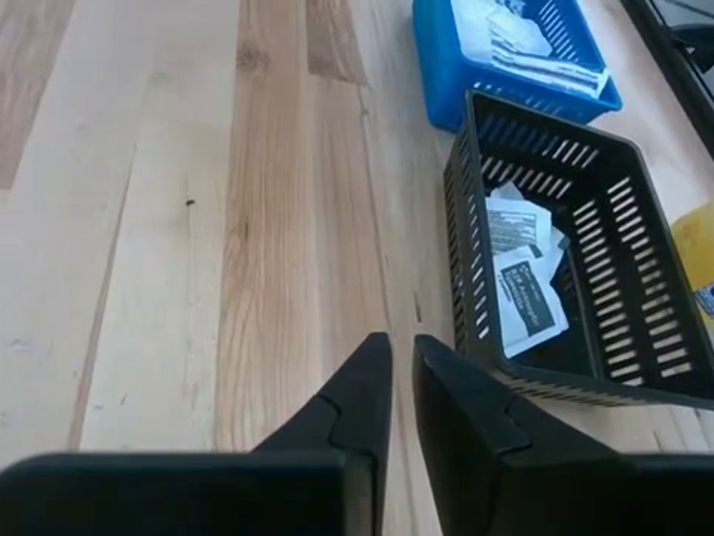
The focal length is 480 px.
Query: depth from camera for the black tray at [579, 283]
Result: Roughly 27.2 cm
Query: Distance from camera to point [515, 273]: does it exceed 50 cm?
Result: No
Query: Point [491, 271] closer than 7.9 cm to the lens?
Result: No
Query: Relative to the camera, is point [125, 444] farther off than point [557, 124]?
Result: No
